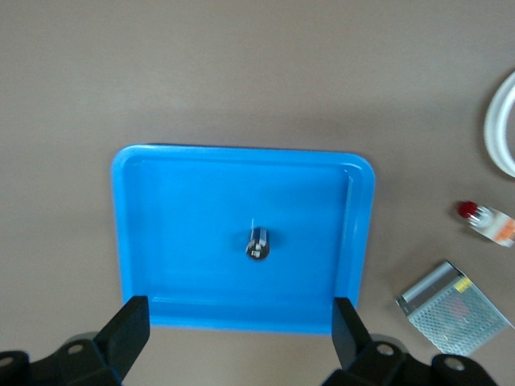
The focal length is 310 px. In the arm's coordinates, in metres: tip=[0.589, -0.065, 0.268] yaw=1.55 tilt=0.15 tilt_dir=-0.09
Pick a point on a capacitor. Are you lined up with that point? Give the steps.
Capacitor: pixel (257, 244)
Going straight down, the gripper lands at: (254, 195)
Offset right in the picture ≈ 0.005 m
Offset up in the picture ≈ -0.052 m
Picture right, in the arm's axes = (cos(yaw), sin(yaw)) = (cos(1.55), sin(1.55)) = (0.021, 1.000)
Picture up, in the arm's axes = (-sin(yaw), cos(yaw)) = (-1.000, 0.021)
Move = offset right · picture right + offset up · picture up = 0.005 · (0.021, 1.000) + (-0.052) · (-1.000, 0.021) = (0.052, 0.004) m
Goal = tip + move = (0.589, -0.065) + (0.052, 0.004) = (0.641, -0.061) m
Distance to move = √(0.052² + 0.004²) = 0.052 m
Lined up (within 0.02 m)? 0.052 ≥ 0.02, so no
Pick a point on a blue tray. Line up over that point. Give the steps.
Blue tray: pixel (162, 233)
Going straight down, the gripper lands at: (254, 195)
Offset right in the picture ≈ -0.133 m
Offset up in the picture ≈ -0.054 m
Picture right, in the arm's axes = (cos(yaw), sin(yaw)) = (cos(1.55), sin(1.55)) = (0.021, 1.000)
Picture up, in the arm's axes = (-sin(yaw), cos(yaw)) = (-1.000, 0.021)
Move = offset right · picture right + offset up · picture up = -0.133 · (0.021, 1.000) + (-0.054) · (-1.000, 0.021) = (0.051, -0.134) m
Goal = tip + move = (0.589, -0.065) + (0.051, -0.134) = (0.640, -0.199) m
Distance to move = √(0.051² + (-0.134)²) = 0.143 m
Already lined up (within 0.02 m)? 0.143 ≥ 0.02, so no
